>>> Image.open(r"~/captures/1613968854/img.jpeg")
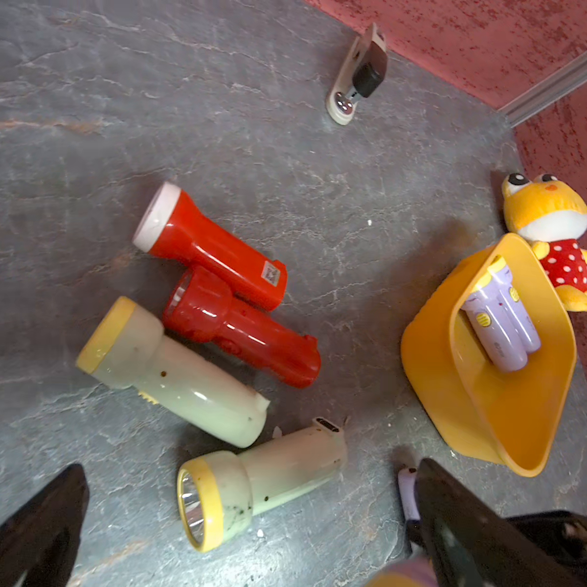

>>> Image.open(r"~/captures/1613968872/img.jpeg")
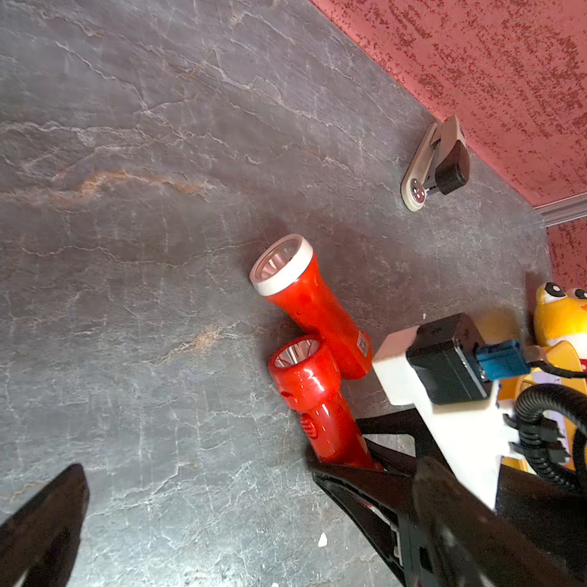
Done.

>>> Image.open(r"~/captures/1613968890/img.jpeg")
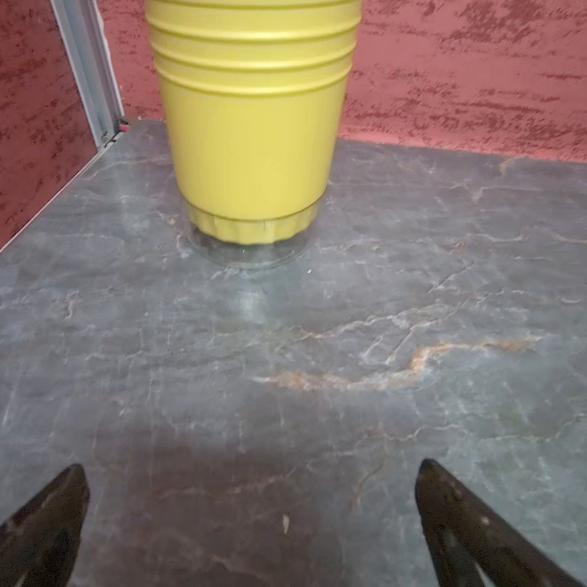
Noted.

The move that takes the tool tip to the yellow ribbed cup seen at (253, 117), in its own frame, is 0 cm right, 9 cm up and 12 cm forward.
